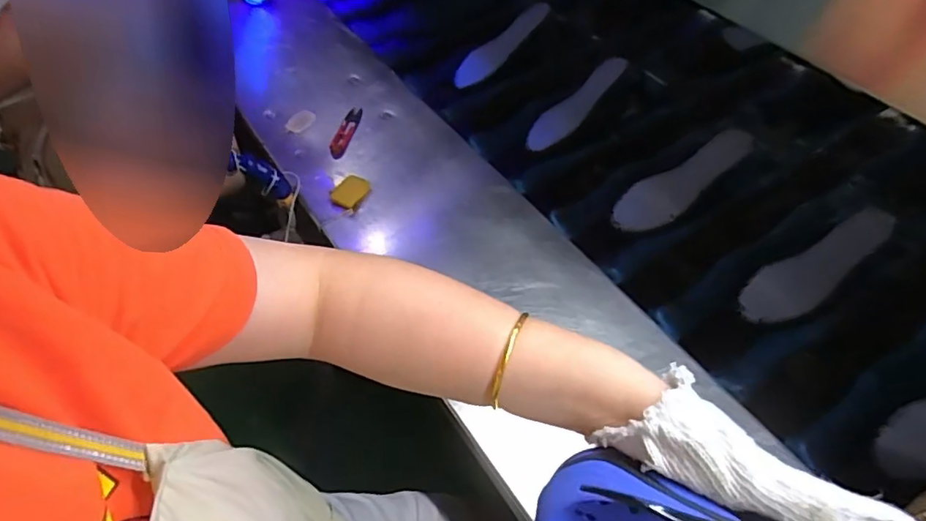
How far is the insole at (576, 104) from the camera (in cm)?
84.1
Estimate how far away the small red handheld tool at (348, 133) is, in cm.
79.4
